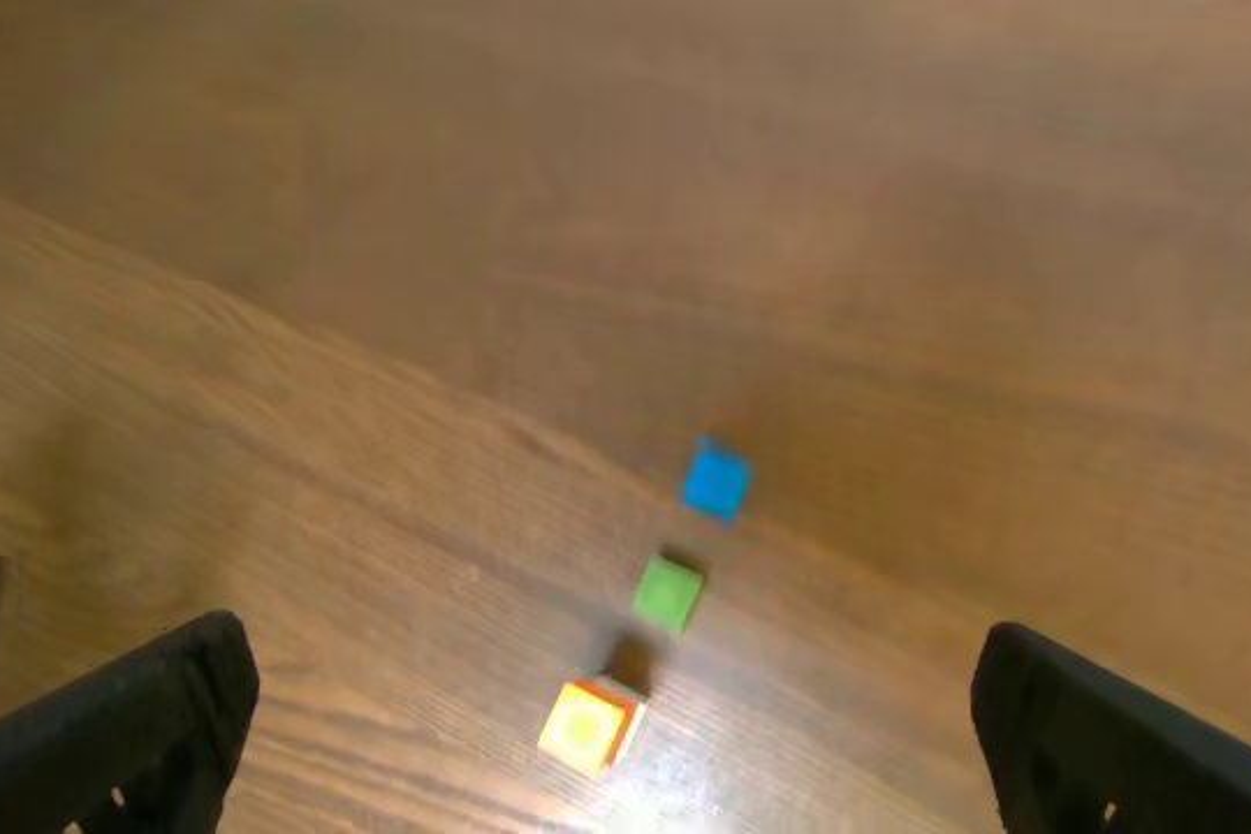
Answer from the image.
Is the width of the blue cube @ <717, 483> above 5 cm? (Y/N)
N.
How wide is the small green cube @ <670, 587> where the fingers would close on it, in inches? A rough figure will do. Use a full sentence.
Measured across, the small green cube @ <670, 587> comes to 1 in.
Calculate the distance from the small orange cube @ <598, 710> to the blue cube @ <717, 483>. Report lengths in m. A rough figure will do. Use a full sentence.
The estimated distance from the blue cube @ <717, 483> to the small orange cube @ <598, 710> is 0.12 m.
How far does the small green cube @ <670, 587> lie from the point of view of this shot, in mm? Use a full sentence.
The small green cube @ <670, 587> lies at roughly 351 mm from the camera.
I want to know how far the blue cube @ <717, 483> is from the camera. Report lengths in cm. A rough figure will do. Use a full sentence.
In camera coordinates, the blue cube @ <717, 483> has a depth of 36 cm.
